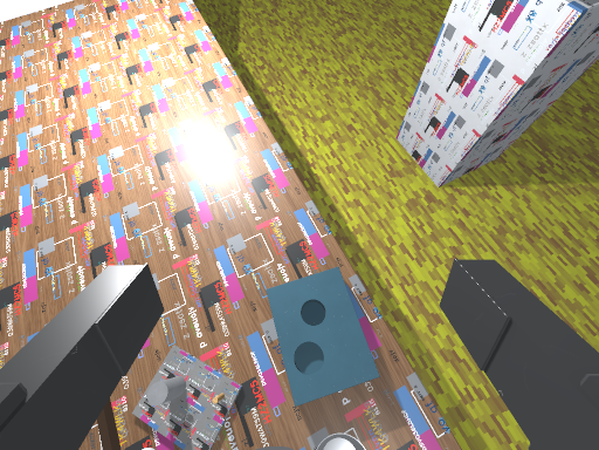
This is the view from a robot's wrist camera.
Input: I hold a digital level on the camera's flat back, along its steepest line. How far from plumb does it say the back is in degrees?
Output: approximately 66 deg
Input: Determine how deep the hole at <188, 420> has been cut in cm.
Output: approximately 0.5 cm
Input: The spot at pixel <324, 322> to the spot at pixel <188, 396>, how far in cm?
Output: approximately 24.1 cm
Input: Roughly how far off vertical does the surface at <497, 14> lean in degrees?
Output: approximately 0 deg
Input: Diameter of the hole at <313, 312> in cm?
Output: approximately 4.1 cm
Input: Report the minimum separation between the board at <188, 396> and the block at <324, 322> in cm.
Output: approximately 7.7 cm
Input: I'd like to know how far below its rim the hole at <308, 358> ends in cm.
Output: approximately 1.6 cm
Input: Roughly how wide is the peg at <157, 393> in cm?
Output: approximately 2.8 cm
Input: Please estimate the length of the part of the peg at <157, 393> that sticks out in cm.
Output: approximately 5.7 cm
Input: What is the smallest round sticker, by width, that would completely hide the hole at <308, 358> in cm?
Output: approximately 4.6 cm
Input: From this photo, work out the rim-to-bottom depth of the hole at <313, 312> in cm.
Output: approximately 3.1 cm
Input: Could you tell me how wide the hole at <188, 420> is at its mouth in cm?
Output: approximately 1.7 cm
